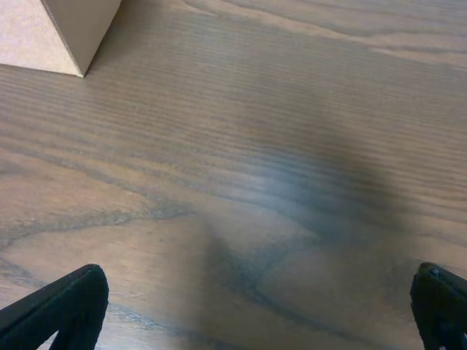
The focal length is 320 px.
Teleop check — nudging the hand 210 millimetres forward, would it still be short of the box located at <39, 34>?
no
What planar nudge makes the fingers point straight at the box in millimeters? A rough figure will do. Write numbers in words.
left: one hundred forty millimetres / up: sixty-nine millimetres
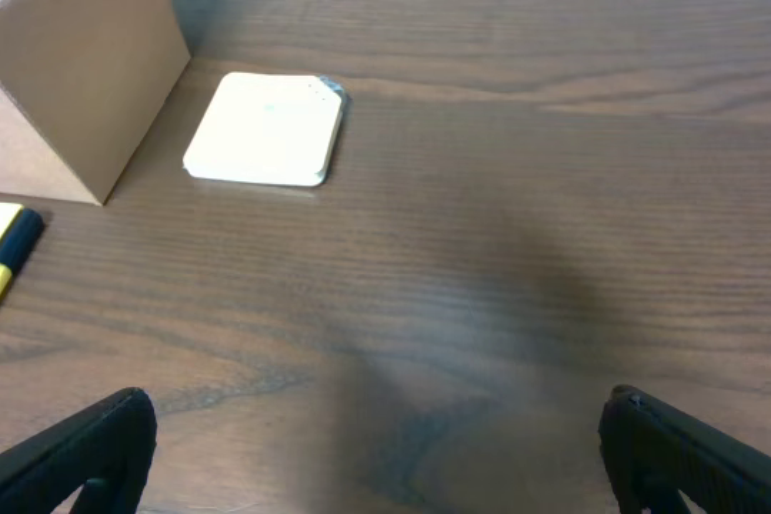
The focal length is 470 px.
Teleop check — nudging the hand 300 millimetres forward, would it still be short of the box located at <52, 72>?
no
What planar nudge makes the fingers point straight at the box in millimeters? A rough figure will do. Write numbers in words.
left: one hundred forty-seven millimetres / up: sixty millimetres
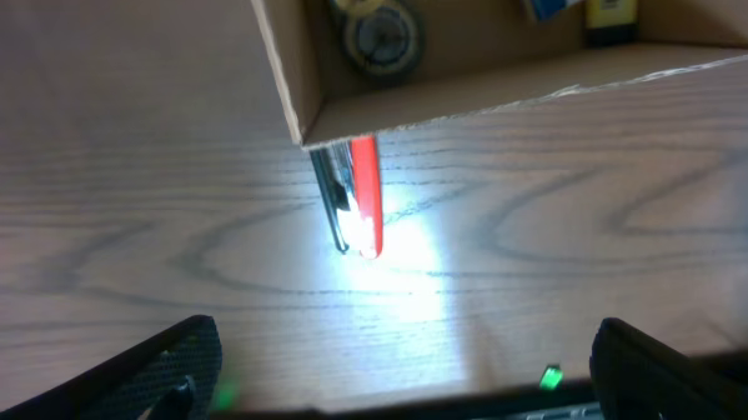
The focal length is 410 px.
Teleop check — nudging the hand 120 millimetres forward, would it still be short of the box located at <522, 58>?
yes
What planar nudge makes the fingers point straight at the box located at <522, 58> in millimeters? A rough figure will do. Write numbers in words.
right: seventy-two millimetres / up: thirty-nine millimetres
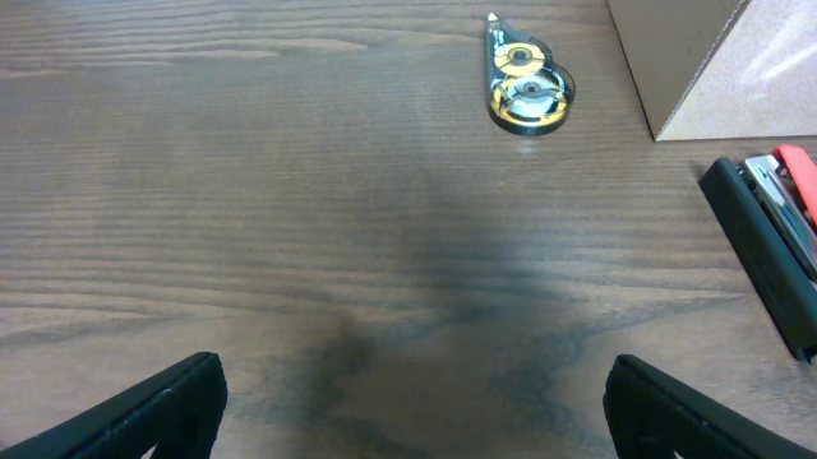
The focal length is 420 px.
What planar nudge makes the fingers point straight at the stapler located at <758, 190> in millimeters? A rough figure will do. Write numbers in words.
right: one hundred fifty-four millimetres / up: eight millimetres
